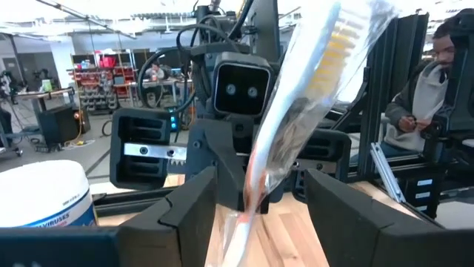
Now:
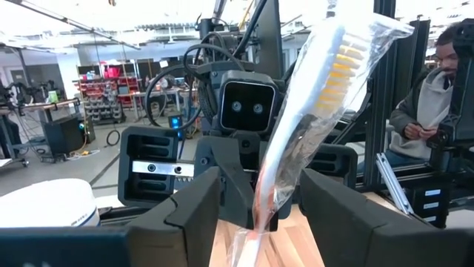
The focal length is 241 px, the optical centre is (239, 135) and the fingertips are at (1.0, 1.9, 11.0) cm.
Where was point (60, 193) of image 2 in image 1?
[52, 172]
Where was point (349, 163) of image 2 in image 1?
[342, 149]
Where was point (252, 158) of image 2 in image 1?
[246, 142]
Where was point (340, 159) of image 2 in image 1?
[333, 144]
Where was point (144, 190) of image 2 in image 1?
[136, 173]
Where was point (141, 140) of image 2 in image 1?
[133, 122]
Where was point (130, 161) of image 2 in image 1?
[122, 143]
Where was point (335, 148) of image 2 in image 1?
[329, 134]
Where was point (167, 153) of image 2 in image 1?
[160, 136]
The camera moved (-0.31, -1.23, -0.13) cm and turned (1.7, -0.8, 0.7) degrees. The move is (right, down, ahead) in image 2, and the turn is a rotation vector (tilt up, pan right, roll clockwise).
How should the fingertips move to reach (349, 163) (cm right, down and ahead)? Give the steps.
In image 1: (342, 149)
Lens distortion: small
Without the rotation = (342, 149) rotated by (-1.7, 0.8, -0.7) degrees = (346, 155)
Parallax in y = 155 - 163 = -8 px, too small to triangulate
Depth by eye: about 20.6 cm
Right of the camera = (x - centre x) * depth / focal length = (349 - 239) * 20.6 / 241 = 9.4 cm
Down from the camera = (y - centre y) * depth / focal length = (163 - 135) * 20.6 / 241 = 2.4 cm
From the fingertips = (right, down, depth) - fingertips = (9.4, 2.4, 20.6) - (1.0, 1.9, 11.0) = (8.4, 0.5, 9.6) cm
Between the fingers? no
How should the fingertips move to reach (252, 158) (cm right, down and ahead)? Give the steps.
In image 1: (246, 142)
Lens distortion: small
Without the rotation = (246, 142) rotated by (-1.7, 0.8, -0.7) degrees = (250, 149)
Parallax in y = 149 - 158 = -9 px, too small to triangulate
Depth by eye: about 20.8 cm
Right of the camera = (x - centre x) * depth / focal length = (252 - 239) * 20.8 / 241 = 1.1 cm
Down from the camera = (y - centre y) * depth / focal length = (158 - 135) * 20.8 / 241 = 2.0 cm
From the fingertips = (right, down, depth) - fingertips = (1.1, 2.0, 20.8) - (1.0, 1.9, 11.0) = (0.1, 0.1, 9.8) cm
Between the fingers? no
